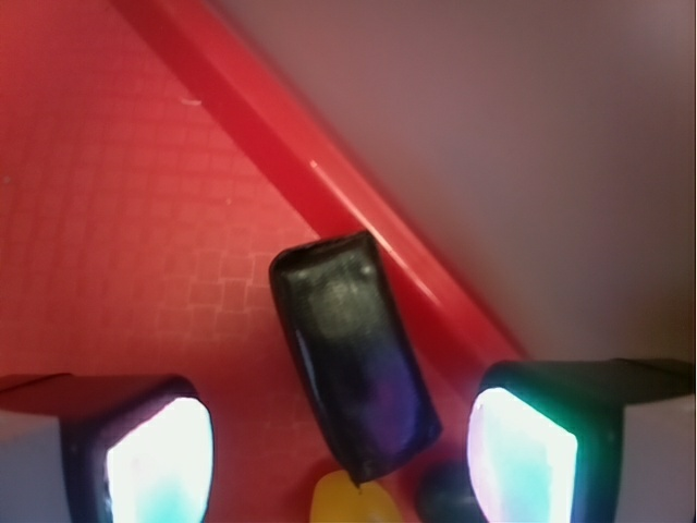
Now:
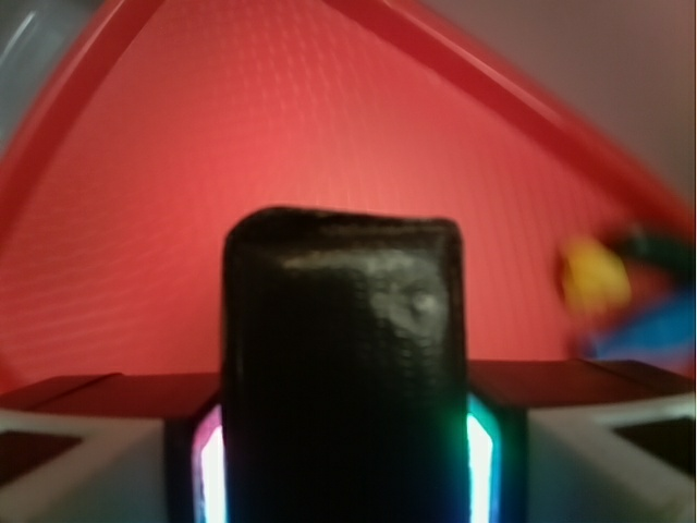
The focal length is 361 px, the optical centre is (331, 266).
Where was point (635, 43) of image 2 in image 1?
[592, 152]
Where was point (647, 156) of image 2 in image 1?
[569, 325]
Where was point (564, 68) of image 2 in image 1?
[464, 161]
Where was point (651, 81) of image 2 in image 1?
[604, 212]
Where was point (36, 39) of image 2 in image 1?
out of view
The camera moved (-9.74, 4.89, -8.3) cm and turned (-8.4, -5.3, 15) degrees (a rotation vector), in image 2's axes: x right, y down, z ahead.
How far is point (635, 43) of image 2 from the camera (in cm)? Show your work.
Same point in image 1: (592, 152)
Lens distortion: too large to triangulate
Depth by eye ≈ 22.0 cm
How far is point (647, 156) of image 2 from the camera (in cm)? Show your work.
Same point in image 1: (569, 325)
Lens distortion: too large to triangulate
Depth by eye ≈ 22.0 cm
